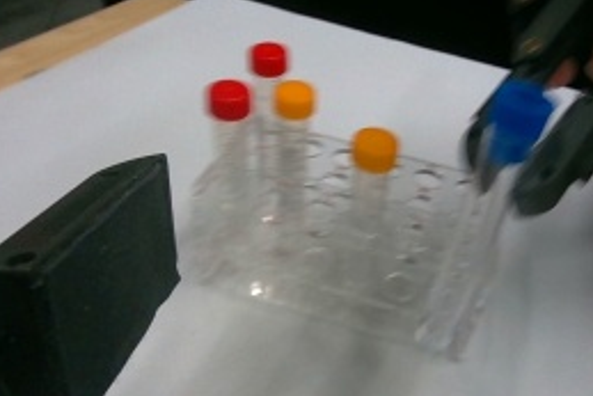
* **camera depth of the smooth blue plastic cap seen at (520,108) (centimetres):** 12.9
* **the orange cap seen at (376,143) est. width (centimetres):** 1.9
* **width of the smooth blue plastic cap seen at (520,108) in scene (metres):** 0.014
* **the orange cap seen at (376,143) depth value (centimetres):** 21.5
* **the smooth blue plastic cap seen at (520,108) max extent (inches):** 0.9
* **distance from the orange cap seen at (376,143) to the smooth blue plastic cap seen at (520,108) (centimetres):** 9.2
